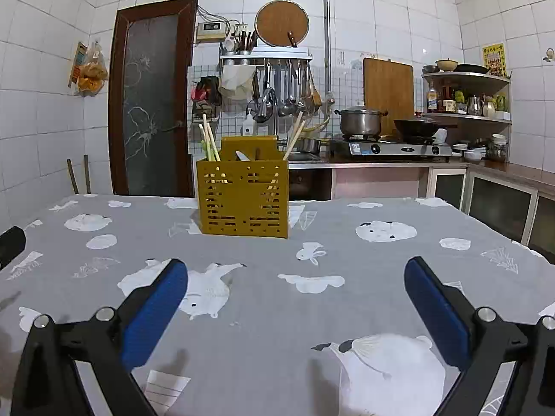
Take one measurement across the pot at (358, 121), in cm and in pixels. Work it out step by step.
Physical span ≈ 16.5 cm
Opposite edges: (360, 135), (361, 105)
Span in the image = √((361 − 360)² + (135 − 105)²) = 30 px
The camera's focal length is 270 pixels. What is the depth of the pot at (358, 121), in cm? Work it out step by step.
Distance from the camera = focal length × physical span / span in the image = 270 × 16.5 / 30 = 148.5 cm
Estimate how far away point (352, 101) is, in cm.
175.7
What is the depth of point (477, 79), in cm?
151.1
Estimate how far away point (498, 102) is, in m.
1.50
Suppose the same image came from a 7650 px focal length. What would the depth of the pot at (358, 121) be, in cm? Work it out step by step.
Distance from the camera = focal length × physical span / span in the image = 7650 × 16.5 / 30 = 4207.5 cm
